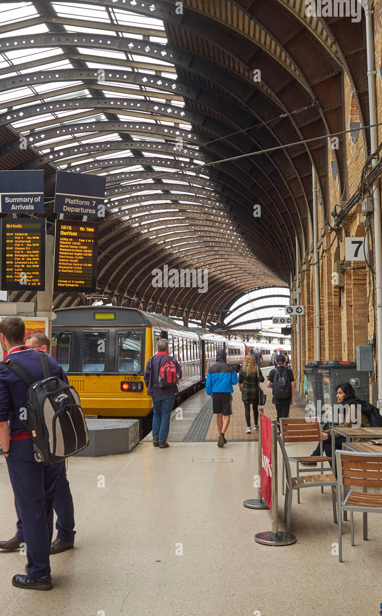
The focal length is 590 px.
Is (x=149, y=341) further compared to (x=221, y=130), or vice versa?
(x=221, y=130)

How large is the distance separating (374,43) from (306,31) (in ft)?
8.75

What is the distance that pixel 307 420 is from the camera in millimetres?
6798

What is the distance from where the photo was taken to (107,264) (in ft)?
135

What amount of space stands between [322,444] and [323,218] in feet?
34.4

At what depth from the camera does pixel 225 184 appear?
26.8 meters

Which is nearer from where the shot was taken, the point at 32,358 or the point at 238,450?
the point at 32,358

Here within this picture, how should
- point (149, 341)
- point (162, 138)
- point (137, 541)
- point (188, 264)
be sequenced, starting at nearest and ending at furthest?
1. point (137, 541)
2. point (149, 341)
3. point (162, 138)
4. point (188, 264)

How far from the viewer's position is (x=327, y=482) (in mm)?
5318

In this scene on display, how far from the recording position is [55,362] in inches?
172

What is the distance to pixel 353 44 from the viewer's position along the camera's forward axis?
398 inches

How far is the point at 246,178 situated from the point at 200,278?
38.7 m

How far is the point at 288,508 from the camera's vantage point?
16.9ft

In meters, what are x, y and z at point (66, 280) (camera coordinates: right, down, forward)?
(-2.59, -0.57, 12.19)

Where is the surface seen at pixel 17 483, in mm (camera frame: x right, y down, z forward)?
(-1163, 1178, 3946)

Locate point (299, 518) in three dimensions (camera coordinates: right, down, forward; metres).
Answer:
(1.04, 2.04, 5.73)

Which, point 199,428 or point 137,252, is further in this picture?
point 137,252

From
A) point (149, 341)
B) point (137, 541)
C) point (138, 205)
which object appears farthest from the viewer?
point (138, 205)

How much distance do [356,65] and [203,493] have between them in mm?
7763

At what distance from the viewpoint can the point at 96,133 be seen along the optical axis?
24.5m

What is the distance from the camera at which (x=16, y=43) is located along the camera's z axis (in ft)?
52.7

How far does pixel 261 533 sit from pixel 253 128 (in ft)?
46.5

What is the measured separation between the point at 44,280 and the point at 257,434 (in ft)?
17.0
